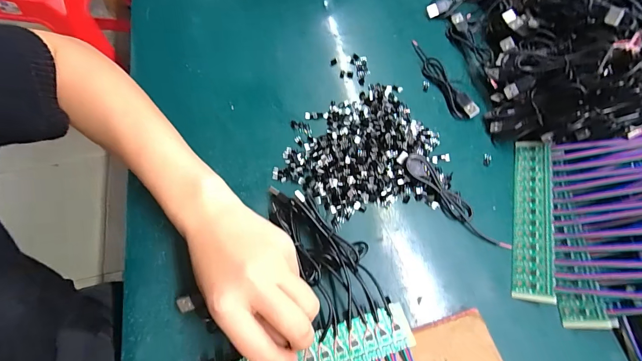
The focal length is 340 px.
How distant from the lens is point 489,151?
370 mm

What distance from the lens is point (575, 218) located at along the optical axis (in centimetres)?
30.8

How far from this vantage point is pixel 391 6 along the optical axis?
1.525 feet

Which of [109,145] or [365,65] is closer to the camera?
[109,145]

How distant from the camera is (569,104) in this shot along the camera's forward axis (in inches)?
13.19

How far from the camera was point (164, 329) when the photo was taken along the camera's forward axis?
27.6 centimetres

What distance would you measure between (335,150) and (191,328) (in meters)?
0.206

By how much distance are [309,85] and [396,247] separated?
0.204 meters

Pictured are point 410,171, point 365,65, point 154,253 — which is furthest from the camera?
point 365,65

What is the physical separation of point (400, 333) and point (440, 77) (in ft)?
0.946

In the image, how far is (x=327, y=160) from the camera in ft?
1.127

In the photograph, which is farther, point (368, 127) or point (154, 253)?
point (368, 127)

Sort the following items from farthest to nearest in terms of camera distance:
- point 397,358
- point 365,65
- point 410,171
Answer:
point 365,65, point 410,171, point 397,358

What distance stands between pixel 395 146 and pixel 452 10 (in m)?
0.238

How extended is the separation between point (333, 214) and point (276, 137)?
4.15 inches

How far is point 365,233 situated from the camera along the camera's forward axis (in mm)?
320

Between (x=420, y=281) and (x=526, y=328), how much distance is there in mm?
95

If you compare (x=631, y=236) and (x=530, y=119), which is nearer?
(x=631, y=236)

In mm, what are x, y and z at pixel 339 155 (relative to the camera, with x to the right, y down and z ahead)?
(19, -26, 347)

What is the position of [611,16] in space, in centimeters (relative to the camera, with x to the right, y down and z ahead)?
(27.1, -15.3, 31.7)

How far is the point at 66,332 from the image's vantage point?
0.819ft

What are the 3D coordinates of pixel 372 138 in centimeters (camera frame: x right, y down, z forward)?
(5.4, -4.4, 35.7)

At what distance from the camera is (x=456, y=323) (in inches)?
10.84
